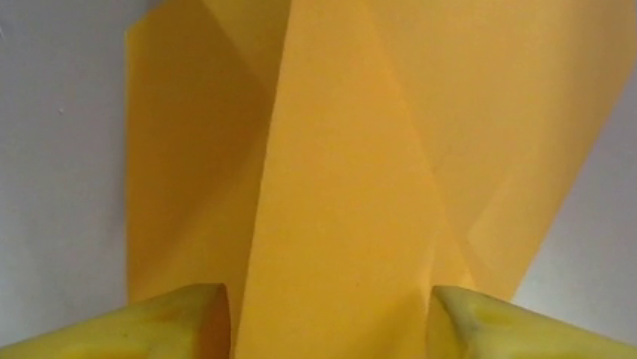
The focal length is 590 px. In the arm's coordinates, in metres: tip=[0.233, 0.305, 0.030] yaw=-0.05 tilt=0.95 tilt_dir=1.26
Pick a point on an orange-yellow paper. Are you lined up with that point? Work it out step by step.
Orange-yellow paper: at (371, 105)
Going straight down, the gripper lands at: (331, 313)
Offset right in the image ~ -0.002 m
Offset up in the image ~ 0.028 m
Image right, in the arm's axes = (cos(yaw), sin(yaw)) = (cos(-0.05), sin(-0.05)) = (0.999, -0.050)
Image up, in the arm's axes = (-sin(yaw), cos(yaw)) = (0.050, 0.999)
Move = offset right * image right + offset up * image up = -0.002 * (0.999, -0.050) + 0.028 * (0.050, 0.999) = (-0.001, 0.028) m
Goal = tip + move = (0.233, 0.305) + (-0.001, 0.028) = (0.232, 0.333) m
Length of the move = sqrt((-0.001)**2 + 0.028**2) = 0.028 m
Lined up (within 0.02 m)? 0.028 >= 0.02, so no
